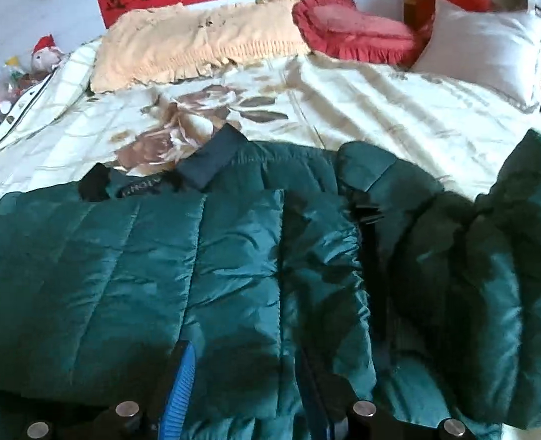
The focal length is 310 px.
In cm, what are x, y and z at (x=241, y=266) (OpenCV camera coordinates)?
(-1.5, 2.4, 15.7)

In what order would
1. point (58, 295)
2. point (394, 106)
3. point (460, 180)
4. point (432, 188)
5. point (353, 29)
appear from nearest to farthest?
1. point (58, 295)
2. point (432, 188)
3. point (460, 180)
4. point (394, 106)
5. point (353, 29)

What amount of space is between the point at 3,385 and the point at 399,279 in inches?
9.05

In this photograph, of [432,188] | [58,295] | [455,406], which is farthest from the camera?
[432,188]

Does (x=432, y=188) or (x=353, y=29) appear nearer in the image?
(x=432, y=188)

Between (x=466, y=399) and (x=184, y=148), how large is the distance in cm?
34.9

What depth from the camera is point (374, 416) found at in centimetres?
6.6

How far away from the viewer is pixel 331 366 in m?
0.115

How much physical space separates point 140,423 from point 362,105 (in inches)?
16.39

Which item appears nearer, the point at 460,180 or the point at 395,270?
the point at 395,270

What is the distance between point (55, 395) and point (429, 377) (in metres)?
0.183

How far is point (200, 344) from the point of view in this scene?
0.430 ft

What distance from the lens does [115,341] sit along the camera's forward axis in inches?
4.90

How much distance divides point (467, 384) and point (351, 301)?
7.1cm

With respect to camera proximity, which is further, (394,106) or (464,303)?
(394,106)

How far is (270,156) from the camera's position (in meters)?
0.247

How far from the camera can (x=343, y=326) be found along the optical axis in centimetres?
12.3

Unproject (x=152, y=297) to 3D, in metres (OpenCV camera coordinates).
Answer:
(-0.060, 0.038, 0.144)

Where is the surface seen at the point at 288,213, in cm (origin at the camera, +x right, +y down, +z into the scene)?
(1.0, -0.4, 17.5)

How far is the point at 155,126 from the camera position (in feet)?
1.336

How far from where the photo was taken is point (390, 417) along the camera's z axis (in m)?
0.066

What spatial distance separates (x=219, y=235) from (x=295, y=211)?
0.146ft

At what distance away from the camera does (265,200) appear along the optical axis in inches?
7.24
